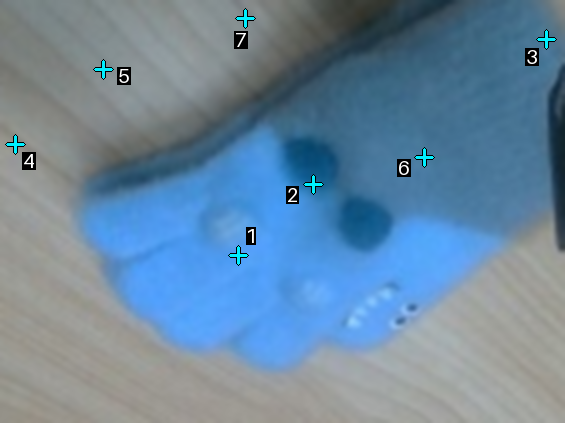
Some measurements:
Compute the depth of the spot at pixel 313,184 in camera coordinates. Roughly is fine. 170 mm
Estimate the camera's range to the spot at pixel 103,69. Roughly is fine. 184 mm
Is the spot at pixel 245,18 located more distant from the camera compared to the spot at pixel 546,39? yes
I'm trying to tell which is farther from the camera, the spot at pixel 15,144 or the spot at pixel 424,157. the spot at pixel 15,144
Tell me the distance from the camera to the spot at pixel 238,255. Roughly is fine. 186 mm
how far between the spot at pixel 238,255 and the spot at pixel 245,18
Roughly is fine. 57 mm
